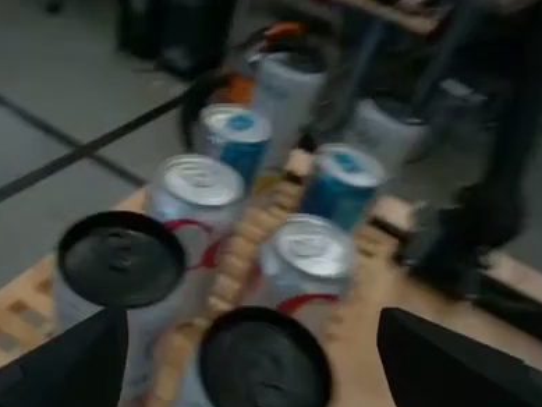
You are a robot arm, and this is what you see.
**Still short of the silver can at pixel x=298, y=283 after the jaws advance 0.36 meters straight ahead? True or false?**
False

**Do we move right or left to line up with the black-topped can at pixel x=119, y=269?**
left

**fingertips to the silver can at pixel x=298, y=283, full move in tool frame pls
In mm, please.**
right: 33, down: 50, forward: 144

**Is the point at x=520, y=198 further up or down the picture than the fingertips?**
Up

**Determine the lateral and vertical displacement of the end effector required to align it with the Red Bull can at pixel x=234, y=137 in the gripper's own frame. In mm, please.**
left: 3, up: 24

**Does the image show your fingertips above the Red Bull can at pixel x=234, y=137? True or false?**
False

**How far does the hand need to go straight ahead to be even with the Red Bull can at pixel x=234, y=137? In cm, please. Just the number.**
23.1

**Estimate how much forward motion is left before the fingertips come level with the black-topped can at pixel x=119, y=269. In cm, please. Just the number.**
7.2

